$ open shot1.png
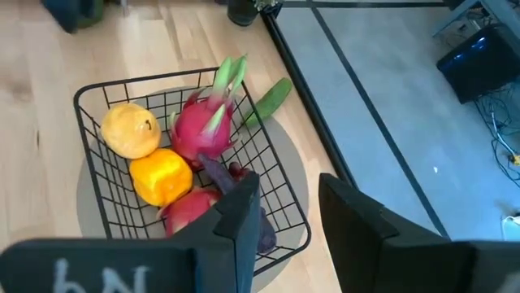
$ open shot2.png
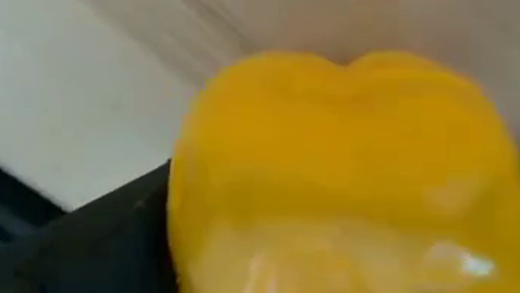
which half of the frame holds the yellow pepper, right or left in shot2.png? right
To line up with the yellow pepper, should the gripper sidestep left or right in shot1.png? left
